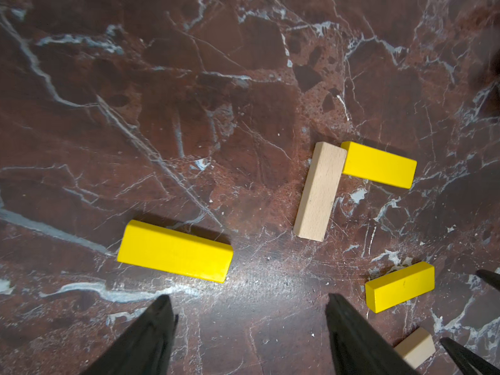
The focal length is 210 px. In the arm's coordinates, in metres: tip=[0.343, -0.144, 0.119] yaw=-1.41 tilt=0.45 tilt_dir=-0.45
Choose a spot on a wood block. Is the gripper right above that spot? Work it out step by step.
Wood block: at (321, 186)
Going straight down, the gripper lands at: (219, 231)
Offset right in the picture ≈ 0.097 m
Offset up in the picture ≈ 0.038 m
Picture right, in the arm's axes = (cos(yaw), sin(yaw)) = (cos(-1.41), sin(-1.41)) = (0.160, -0.987)
Picture up, in the arm's axes = (-sin(yaw), cos(yaw)) = (0.987, 0.160)
Move = offset right × picture right + offset up × picture up = 0.097 × (0.160, -0.987) + 0.038 × (0.987, 0.160) = (0.053, -0.090) m
Goal = tip + move = (0.343, -0.144) + (0.053, -0.090) = (0.396, -0.234) m
Length of the move = √(0.053² + (-0.090)²) = 0.104 m
Lined up (within 0.02 m)? 0.104 ≥ 0.02, so no
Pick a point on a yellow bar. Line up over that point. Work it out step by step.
Yellow bar: at (156, 247)
Going straight down, the gripper lands at: (219, 231)
Offset right in the picture ≈ -0.053 m
Offset up in the picture ≈ -0.005 m
Picture right, in the arm's axes = (cos(yaw), sin(yaw)) = (cos(-1.41), sin(-1.41)) = (0.160, -0.987)
Picture up, in the arm's axes = (-sin(yaw), cos(yaw)) = (0.987, 0.160)
Move = offset right × picture right + offset up × picture up = -0.053 × (0.160, -0.987) + (-0.005) × (0.987, 0.160) = (-0.013, 0.052) m
Goal = tip + move = (0.343, -0.144) + (-0.013, 0.052) = (0.330, -0.092) m
Length of the move = √((-0.013)² + 0.052²) = 0.054 m
Lined up already (within 0.02 m)? 0.054 ≥ 0.02, so no
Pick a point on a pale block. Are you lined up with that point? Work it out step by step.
Pale block: at (414, 349)
Going straight down, the gripper lands at: (219, 231)
Offset right in the picture ≈ 0.243 m
Offset up in the picture ≈ -0.162 m
Picture right, in the arm's axes = (cos(yaw), sin(yaw)) = (cos(-1.41), sin(-1.41)) = (0.160, -0.987)
Picture up, in the arm's axes = (-sin(yaw), cos(yaw)) = (0.987, 0.160)
Move = offset right × picture right + offset up × picture up = 0.243 × (0.160, -0.987) + (-0.162) × (0.987, 0.160) = (-0.121, -0.266) m
Goal = tip + move = (0.343, -0.144) + (-0.121, -0.266) = (0.222, -0.410) m
Length of the move = √((-0.121)² + (-0.266)²) = 0.292 m
Lined up (within 0.02 m)? 0.292 ≥ 0.02, so no
